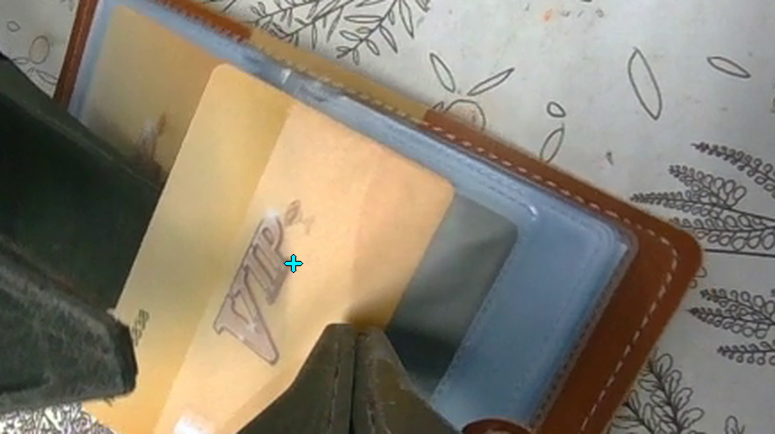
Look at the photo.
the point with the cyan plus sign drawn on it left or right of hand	left
